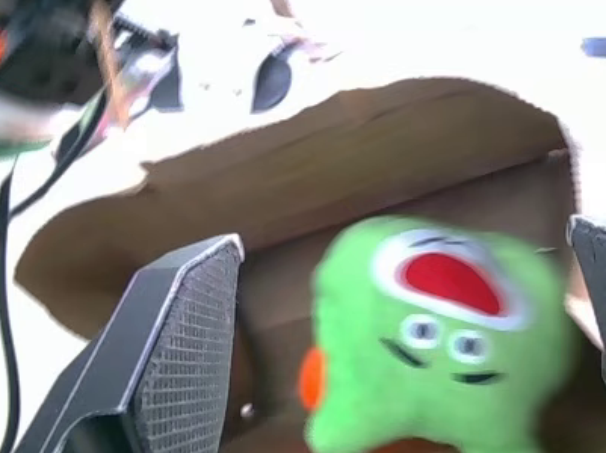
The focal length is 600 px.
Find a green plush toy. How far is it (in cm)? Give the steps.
Location: (443, 328)
Edges: (429, 440), (455, 230)
Size in the image = sqrt((455 - 429)**2 + (440 - 230)**2) = 212 px
Real size ~ 7.4 cm
Depth = focal length * real size / size in the image = 600 * 7.4 / 212 = 20.9 cm
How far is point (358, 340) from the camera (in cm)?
20.3
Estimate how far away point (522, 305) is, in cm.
20.5
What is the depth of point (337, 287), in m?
0.22
